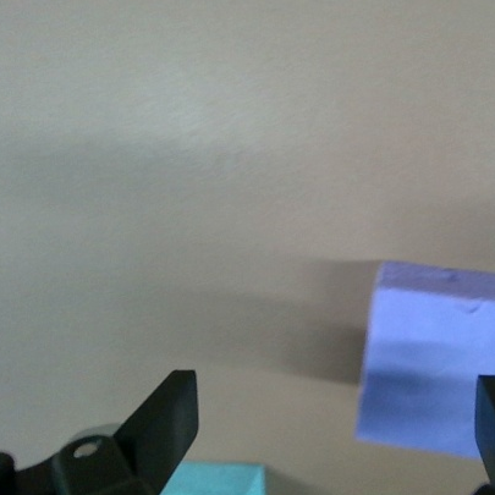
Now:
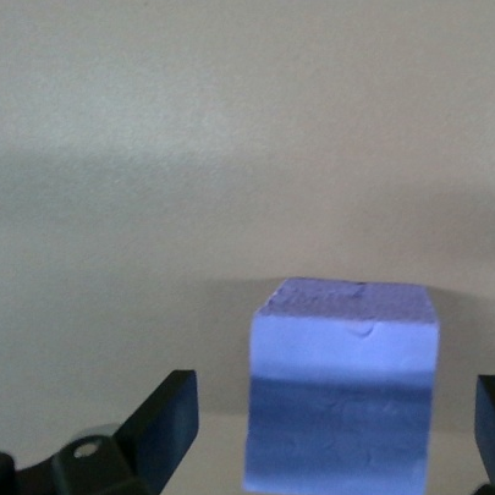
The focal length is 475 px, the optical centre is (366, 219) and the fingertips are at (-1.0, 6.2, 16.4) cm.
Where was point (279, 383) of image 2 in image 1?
[393, 349]
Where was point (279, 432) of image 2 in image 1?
[389, 393]
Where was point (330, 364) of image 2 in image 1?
[438, 336]
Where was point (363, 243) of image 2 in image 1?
[453, 235]
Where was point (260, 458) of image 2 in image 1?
[372, 415]
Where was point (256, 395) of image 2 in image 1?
[372, 358]
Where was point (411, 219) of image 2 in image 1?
out of view
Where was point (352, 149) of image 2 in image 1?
[449, 149]
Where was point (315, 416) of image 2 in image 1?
[422, 380]
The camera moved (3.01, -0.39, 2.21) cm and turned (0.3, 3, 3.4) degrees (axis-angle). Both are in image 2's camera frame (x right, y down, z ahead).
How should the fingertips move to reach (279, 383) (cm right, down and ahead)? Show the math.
Same point in image 1: (393, 349)
Lens distortion: small
Without the rotation = (393, 349) rotated by (-0.3, -3, -3.4) degrees = (376, 350)
Disparity in x = 376 - 279 = 97 px
Pixels from centre = 376 - 366 = 10 px
Depth = (focal length * move right - pixels from centre * move ahead) / disparity = (475 * 3.01 - 10 * 2.21) / 97 = (1429.75 - 22.1) / 97 = 1407.65 / 97 = 14.5 cm
Right of the camera = (x - centre x) * depth / focal length = (279 - 366) * 14.5 / 475 = -2.7 cm
Down from the camera = (y - centre y) * depth / focal length = (383 - 219) * 14.5 / 475 = 5.0 cm
Offset = (right, down, depth) - fingertips = (-2.7, 5.0, 14.5) - (-1.0, 6.2, 16.4) = (-1.7, -1.2, -1.9) cm
If I closed now, would that point be between the fingertips? maybe
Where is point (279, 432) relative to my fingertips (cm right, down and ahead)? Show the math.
Same point in image 1: (389, 393)
Lens distortion: small
Without the rotation = (389, 393) rotated by (-0.3, -3, -3.4) degrees = (374, 395)
Disparity in x = 374 - 279 = 95 px
Pixels from centre = 374 - 366 = 8 px
Depth = (focal length * move right - pixels from centre * move ahead) / disparity = (475 * 3.01 - 8 * 2.21) / 95 = (1429.75 - 17.68) / 95 = 1412.07 / 95 = 14.9 cm
Right of the camera = (x - centre x) * depth / focal length = (279 - 366) * 14.9 / 475 = -2.7 cm
Down from the camera = (y - centre y) * depth / focal length = (432 - 219) * 14.9 / 475 = 6.7 cm
Offset = (right, down, depth) - fingertips = (-2.7, 6.7, 14.9) - (-1.0, 6.2, 16.4) = (-1.7, 0.5, -1.5) cm
If I closed now, would that point be between the fingertips? yes
